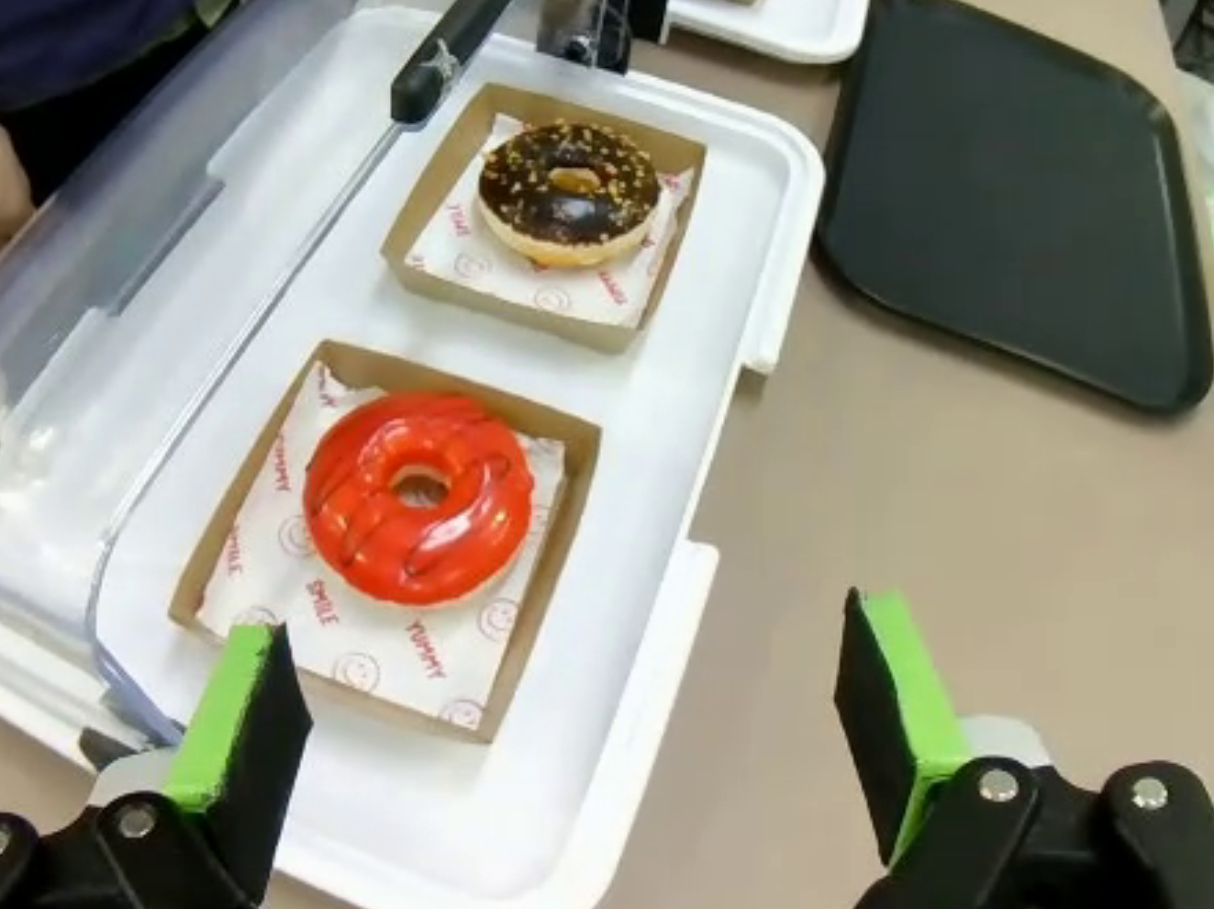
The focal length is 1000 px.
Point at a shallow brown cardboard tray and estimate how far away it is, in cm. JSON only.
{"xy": [673, 152], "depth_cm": 53.5}
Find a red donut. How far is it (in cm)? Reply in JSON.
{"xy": [403, 552], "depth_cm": 36.7}
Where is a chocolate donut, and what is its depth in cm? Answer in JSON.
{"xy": [568, 191], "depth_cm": 48.8}
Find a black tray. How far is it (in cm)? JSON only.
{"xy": [1008, 199], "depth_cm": 56.8}
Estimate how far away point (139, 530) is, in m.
0.403
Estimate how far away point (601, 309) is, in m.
0.486
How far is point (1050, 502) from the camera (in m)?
0.438
